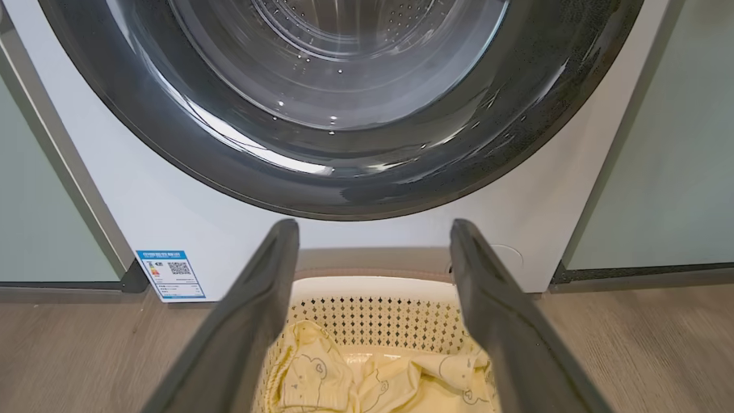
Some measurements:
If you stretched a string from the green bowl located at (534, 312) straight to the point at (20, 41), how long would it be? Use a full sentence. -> The camera can't see the green bowl from here.
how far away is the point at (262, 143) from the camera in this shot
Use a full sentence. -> The point at (262, 143) sits 40.3 cm from the camera.
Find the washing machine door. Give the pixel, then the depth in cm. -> (346, 185), 42.4 cm
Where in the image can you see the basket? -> (379, 288)
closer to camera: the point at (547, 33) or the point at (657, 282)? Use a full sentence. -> Between the point at (547, 33) and the point at (657, 282), the one that comes first in depth is the point at (547, 33).
